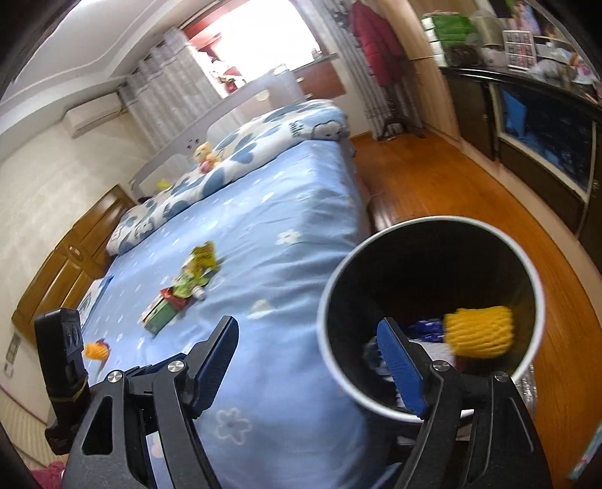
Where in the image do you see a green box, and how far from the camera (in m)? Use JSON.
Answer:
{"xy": [161, 316], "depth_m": 0.359}

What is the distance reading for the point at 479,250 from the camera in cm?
17.1

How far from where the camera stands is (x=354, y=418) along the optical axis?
17.7 cm

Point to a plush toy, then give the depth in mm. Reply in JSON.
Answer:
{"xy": [205, 151], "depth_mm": 1023}

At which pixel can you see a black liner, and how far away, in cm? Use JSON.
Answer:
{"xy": [333, 302], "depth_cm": 19.2}

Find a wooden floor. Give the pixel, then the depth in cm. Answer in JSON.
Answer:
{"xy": [432, 191], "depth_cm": 99.7}

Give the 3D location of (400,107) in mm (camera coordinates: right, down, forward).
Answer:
(762, -1227, 1458)

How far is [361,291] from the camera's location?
21.7 cm

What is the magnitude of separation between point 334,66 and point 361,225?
5.739ft

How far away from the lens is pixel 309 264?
0.306 meters

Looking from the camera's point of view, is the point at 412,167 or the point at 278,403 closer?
the point at 278,403

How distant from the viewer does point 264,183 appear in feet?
2.070

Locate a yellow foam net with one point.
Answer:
(477,331)

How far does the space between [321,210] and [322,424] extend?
33.4cm

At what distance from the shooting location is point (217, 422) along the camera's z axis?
6.69 inches

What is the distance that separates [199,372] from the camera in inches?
2.71

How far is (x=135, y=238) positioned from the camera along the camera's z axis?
1.144 m

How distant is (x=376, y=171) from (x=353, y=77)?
0.865 m

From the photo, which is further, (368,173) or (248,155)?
(368,173)

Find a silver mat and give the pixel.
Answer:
[526, 388]

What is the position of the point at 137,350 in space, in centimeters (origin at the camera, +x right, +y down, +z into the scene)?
(-34.5, 18.4, 36.1)

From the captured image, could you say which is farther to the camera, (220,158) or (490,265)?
(220,158)

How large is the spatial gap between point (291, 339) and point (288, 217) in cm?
22.6
